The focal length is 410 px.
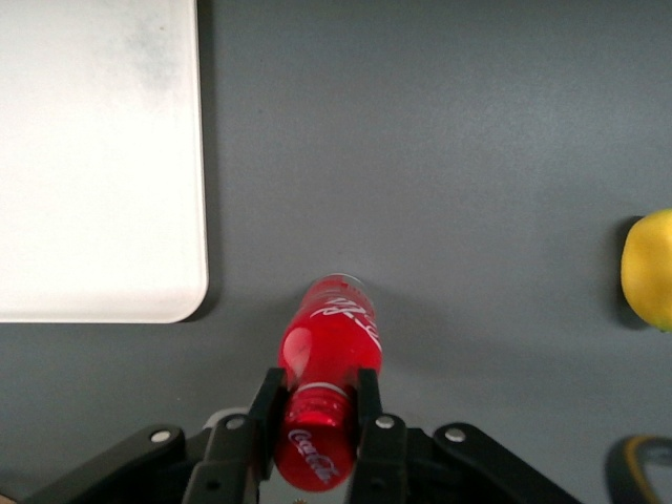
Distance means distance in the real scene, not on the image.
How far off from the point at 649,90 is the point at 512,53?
100 mm

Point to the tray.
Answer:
[93,167]

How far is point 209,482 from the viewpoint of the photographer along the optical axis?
7.8 centimetres

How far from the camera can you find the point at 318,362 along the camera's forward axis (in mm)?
160

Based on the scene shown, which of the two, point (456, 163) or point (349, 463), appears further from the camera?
point (456, 163)

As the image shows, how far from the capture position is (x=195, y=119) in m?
0.295

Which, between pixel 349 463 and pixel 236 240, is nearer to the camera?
pixel 349 463

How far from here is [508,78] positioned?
286mm

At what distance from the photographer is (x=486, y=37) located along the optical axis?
283 millimetres

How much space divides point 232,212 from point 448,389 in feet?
0.701

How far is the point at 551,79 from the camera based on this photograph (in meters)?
0.285

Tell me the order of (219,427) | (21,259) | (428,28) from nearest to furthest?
(219,427)
(428,28)
(21,259)

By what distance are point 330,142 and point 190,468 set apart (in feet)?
0.816

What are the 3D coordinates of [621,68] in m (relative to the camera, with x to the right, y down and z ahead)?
(0.197, -0.130, 0.282)

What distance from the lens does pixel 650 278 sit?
269 mm

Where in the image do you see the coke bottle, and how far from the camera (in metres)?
(327,357), 0.164 metres

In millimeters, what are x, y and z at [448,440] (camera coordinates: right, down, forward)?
(27, 47, 100)

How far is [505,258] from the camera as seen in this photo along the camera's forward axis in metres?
0.300

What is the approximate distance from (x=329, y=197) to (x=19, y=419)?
312mm
